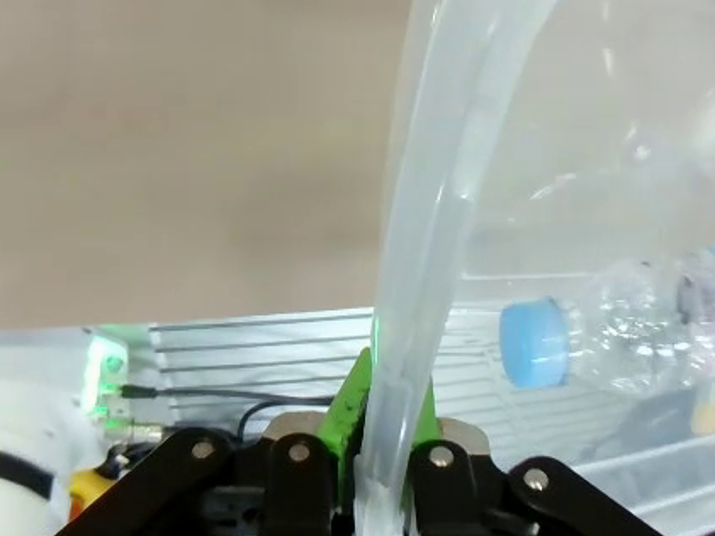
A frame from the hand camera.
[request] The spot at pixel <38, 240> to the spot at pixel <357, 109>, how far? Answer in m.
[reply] About 0.202 metres.
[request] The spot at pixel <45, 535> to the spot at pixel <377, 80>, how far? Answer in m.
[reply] About 0.391 metres.
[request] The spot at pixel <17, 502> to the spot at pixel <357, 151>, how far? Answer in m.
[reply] About 0.348 metres.
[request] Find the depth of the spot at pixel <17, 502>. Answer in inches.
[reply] About 15.1 inches.
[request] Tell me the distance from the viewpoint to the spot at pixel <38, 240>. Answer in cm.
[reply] About 33.2 centimetres.
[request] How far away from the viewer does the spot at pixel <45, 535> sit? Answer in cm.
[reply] About 38.7 centimetres.
